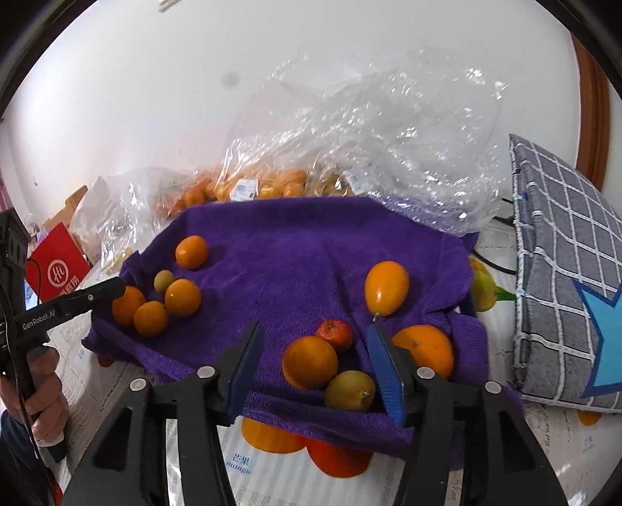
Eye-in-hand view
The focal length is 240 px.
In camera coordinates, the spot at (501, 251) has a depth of 0.193 m.
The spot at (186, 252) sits 0.233 m from the camera.
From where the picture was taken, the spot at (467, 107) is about 0.152 m away.
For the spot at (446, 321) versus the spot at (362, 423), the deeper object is the spot at (446, 321).
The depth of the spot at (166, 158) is 0.460 m.
